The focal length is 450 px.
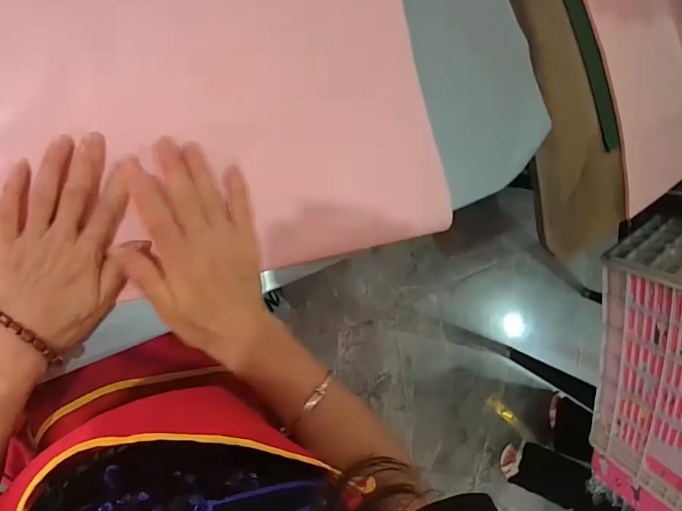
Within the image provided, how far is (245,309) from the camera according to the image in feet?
1.010

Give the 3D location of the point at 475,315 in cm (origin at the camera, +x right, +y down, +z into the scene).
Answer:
(37.5, 15.3, 120.5)

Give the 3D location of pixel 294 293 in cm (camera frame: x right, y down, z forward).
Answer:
(-9.8, 8.0, 95.3)

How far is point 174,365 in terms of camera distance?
345 millimetres

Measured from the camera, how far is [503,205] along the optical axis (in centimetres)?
119.0

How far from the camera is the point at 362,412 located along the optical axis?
1.165ft

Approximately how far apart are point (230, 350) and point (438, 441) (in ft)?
3.774

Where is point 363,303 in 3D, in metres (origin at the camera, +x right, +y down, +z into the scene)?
(0.053, 0.108, 1.027)

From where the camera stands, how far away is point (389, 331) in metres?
1.094

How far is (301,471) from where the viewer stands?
21.1 centimetres

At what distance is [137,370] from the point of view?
33.6cm

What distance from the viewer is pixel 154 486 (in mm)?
193

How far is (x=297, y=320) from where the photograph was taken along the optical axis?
957mm
